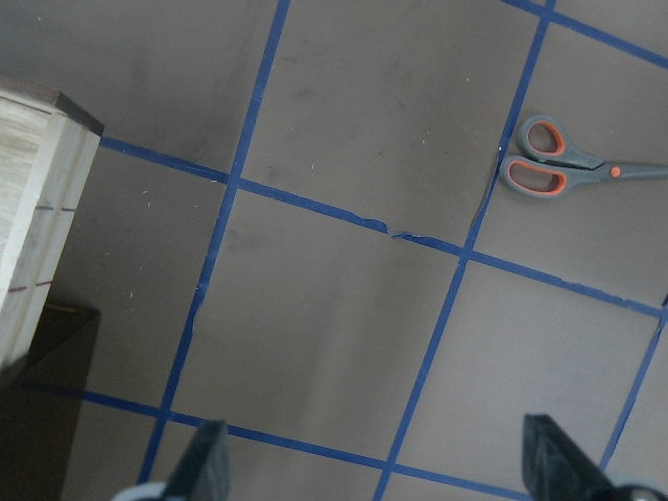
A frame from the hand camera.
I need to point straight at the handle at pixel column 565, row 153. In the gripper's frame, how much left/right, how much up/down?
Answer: Right by 0.213 metres / up by 0.121 metres.
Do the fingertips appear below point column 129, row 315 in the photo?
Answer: Yes.
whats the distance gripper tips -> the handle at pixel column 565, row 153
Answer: Roughly 0.417 metres.
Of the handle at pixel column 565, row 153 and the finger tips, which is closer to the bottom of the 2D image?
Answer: The finger tips.
